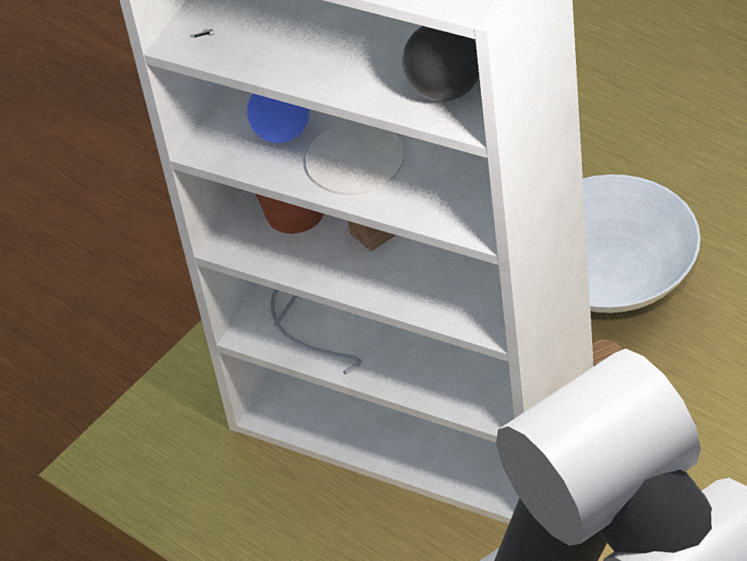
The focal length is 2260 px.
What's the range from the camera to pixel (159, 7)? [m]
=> 1.97m
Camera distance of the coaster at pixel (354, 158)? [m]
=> 2.03m
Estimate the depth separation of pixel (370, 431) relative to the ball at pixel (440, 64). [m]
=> 0.50m
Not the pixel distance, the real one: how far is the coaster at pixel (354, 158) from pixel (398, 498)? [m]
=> 0.42m
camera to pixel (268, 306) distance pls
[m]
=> 2.28m
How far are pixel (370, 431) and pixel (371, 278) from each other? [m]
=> 0.27m
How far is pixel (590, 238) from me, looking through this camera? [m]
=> 2.48m
